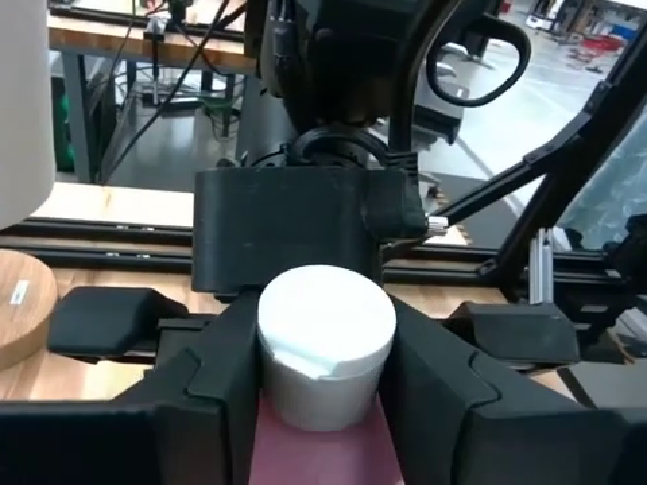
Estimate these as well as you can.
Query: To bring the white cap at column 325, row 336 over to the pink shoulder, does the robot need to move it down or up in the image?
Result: Down
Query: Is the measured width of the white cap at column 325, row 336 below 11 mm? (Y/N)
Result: N
